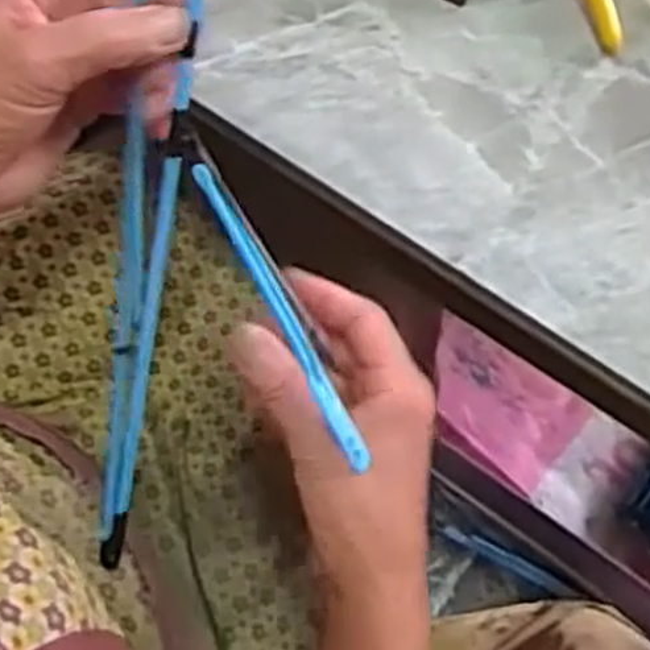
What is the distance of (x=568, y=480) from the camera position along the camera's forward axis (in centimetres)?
127.1

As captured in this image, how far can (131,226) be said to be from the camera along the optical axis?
1.502ft

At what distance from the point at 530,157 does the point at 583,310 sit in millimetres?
79

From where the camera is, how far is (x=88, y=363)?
0.670 meters

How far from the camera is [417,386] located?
1.495ft

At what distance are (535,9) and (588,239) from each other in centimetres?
12.1

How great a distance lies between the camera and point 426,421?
1.468ft

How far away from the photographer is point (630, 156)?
0.497 meters

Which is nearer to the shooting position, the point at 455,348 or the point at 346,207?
the point at 346,207

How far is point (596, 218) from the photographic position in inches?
19.23

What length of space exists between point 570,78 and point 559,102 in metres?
0.014

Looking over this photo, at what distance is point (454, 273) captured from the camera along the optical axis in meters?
0.485

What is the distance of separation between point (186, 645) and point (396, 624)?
6.54 inches

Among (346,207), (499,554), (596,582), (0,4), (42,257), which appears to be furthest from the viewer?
(499,554)

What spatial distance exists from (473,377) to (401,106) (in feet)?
2.646

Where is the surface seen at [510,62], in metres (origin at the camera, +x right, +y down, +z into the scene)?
(0.091, -0.129, 0.510)

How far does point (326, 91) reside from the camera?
506 millimetres

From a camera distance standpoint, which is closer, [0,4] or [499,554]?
[0,4]

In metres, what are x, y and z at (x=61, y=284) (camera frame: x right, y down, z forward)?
(-0.169, -0.026, 0.657)

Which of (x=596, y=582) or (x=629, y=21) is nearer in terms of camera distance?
(x=629, y=21)

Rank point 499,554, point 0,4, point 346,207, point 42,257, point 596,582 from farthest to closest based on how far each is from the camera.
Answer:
point 499,554, point 596,582, point 42,257, point 346,207, point 0,4

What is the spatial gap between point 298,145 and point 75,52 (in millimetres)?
138

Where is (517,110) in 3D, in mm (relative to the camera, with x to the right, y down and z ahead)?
(93, -104, 504)
